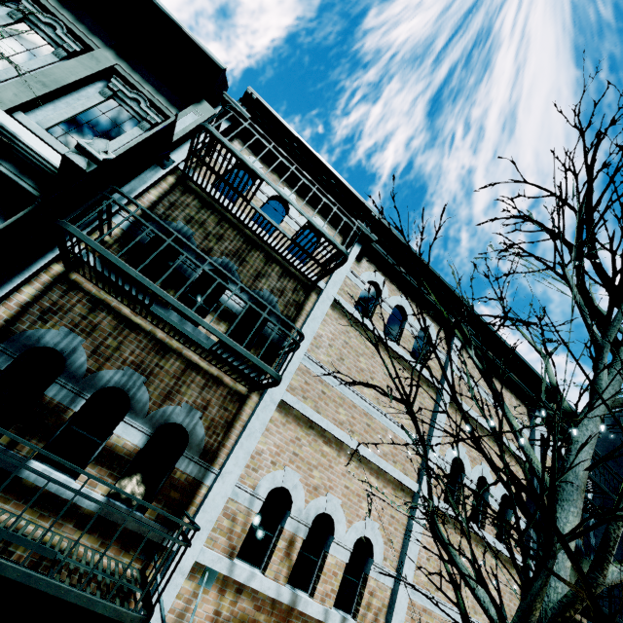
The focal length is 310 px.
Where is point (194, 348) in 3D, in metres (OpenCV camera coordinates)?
(-1.94, 0.62, 5.14)

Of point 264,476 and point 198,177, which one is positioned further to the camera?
point 198,177

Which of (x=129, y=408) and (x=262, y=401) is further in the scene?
(x=262, y=401)

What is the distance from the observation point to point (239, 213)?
20.6 feet

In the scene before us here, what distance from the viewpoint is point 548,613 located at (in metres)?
2.15

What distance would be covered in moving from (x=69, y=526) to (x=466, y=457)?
7.91 meters

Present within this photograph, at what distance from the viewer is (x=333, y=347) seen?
6.62 meters

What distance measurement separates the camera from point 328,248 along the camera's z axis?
7.32m

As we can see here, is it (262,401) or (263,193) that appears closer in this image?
(262,401)

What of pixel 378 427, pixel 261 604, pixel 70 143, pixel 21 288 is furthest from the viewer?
pixel 378 427

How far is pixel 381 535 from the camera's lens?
5.88m

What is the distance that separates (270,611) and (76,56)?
9612mm

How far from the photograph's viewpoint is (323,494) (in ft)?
18.2

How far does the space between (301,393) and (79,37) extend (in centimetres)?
747

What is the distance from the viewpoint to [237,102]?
6.75 meters

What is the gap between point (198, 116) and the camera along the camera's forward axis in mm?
6012

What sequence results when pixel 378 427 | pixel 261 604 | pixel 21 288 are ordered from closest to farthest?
pixel 21 288 < pixel 261 604 < pixel 378 427

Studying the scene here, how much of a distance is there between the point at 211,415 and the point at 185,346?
1186mm

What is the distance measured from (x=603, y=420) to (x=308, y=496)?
4.94 metres

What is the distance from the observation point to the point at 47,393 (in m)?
4.02

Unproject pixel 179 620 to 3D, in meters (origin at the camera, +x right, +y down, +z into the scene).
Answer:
(-1.72, 4.02, 4.05)

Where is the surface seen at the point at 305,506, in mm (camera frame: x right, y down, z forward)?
(-108, 3336, 5324)

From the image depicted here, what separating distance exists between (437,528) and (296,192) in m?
6.92
